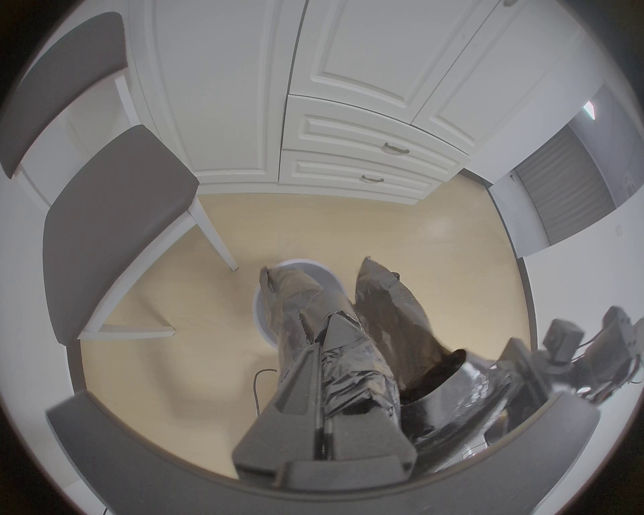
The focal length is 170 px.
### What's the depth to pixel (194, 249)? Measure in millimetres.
Maybe 584mm.

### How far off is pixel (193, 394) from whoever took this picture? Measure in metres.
I'd estimate 0.418m.

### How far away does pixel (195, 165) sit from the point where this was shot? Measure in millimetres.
The depth is 496mm.

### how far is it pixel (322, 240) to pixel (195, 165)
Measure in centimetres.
I get 58.0cm.

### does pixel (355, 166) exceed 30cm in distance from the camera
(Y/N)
Y

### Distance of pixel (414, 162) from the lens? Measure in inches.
Roughly 24.0in from the viewpoint.

